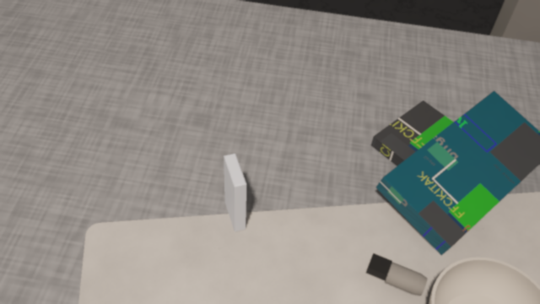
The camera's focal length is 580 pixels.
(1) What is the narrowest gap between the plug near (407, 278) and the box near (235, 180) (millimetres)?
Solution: 109 mm
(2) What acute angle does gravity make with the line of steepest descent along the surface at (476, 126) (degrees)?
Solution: 79 degrees
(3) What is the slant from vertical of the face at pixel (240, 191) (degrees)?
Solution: 0 degrees
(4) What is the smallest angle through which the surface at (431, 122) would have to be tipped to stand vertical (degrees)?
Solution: 90 degrees
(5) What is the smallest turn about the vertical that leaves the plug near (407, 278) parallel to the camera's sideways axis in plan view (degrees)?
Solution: 24 degrees
